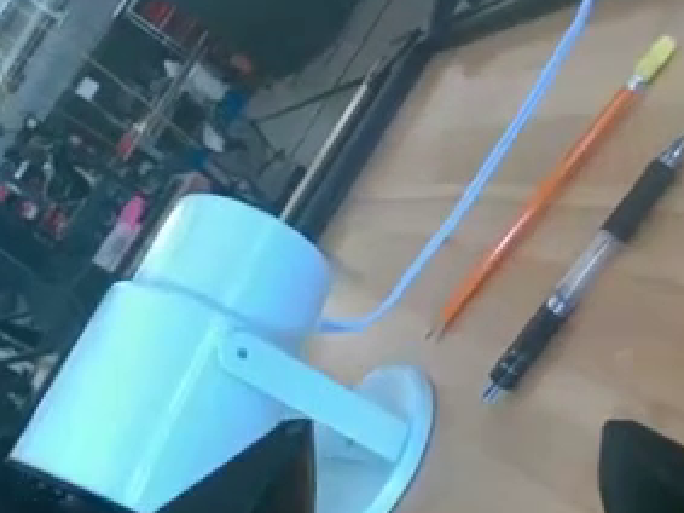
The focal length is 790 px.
The distance from the camera to the surface at column 600, row 235 is 34.8 cm.
The distance from the camera to the surface at column 216, row 497 is 7.5 cm.
The distance from the camera to the surface at column 508, row 494 is 31.3 cm.
